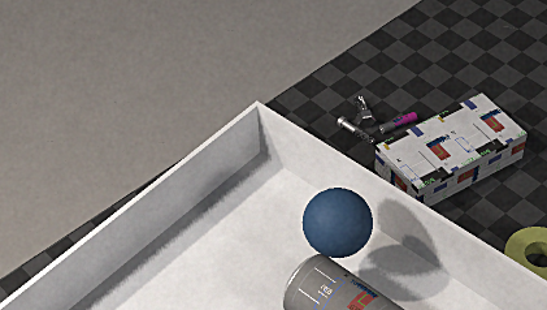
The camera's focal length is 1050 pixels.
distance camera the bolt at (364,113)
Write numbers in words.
One hundred eighteen centimetres
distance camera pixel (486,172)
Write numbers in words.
One hundred thirteen centimetres
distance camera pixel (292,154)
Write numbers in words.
One hundred twelve centimetres
